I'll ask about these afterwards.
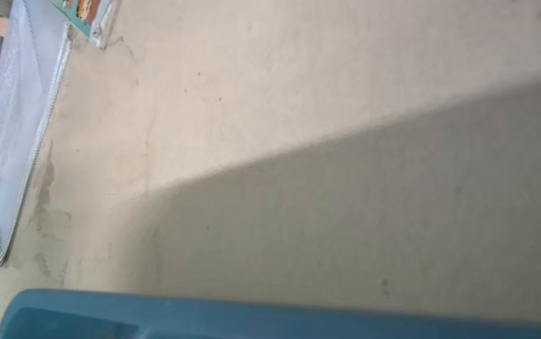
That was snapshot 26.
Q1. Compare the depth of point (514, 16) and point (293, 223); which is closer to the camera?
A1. point (514, 16)

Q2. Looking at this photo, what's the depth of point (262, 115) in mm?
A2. roughly 140 mm

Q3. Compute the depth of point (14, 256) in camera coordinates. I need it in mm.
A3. roughly 297 mm

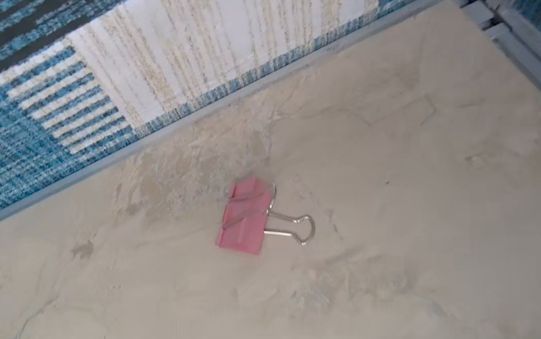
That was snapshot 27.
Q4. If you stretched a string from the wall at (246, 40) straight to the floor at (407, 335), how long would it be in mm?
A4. roughly 253 mm

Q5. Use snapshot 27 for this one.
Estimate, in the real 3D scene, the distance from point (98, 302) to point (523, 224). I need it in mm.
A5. roughly 311 mm

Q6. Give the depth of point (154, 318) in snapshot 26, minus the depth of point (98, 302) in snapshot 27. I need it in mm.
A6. -200 mm

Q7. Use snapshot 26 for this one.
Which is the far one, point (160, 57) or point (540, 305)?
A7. point (160, 57)

